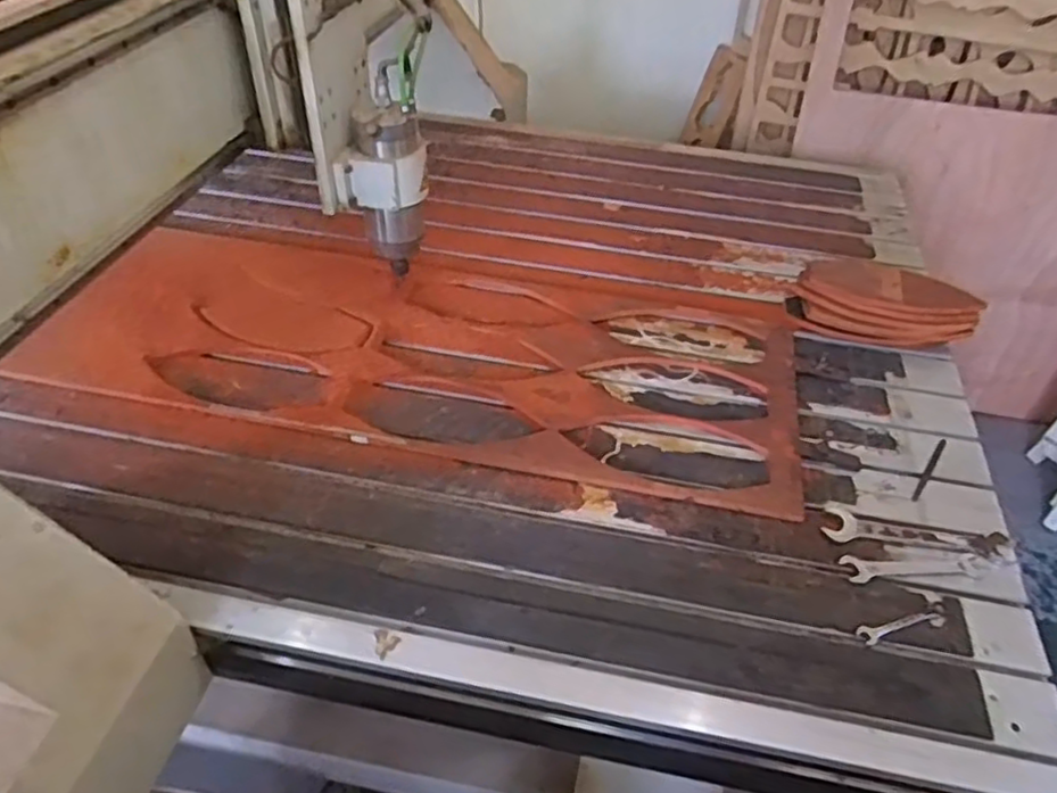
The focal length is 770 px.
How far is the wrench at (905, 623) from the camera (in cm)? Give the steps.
Edge pixels: (855, 637), (944, 609)
True span across the line of sight ≈ 11.4 cm
Apparent span = sqrt((944 - 855)^2 + (637 - 609)^2) = 93 px
Depth = focal length * true span / apparent span = 770 * 11.4 / 93 = 94.4 cm
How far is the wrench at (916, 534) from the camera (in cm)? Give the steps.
Edge pixels: (824, 513), (1013, 546)
True span across the line of sight ≈ 26.4 cm
Apparent span = sqrt((1013 - 824)^2 + (546 - 513)^2) = 192 px
Depth = focal length * true span / apparent span = 770 * 26.4 / 192 = 105.9 cm
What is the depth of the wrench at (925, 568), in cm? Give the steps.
Edge pixels: (840, 565), (993, 565)
True span across the line of sight ≈ 20.2 cm
Apparent span = 993 - 840 = 153 px
Depth = focal length * true span / apparent span = 770 * 20.2 / 153 = 101.7 cm
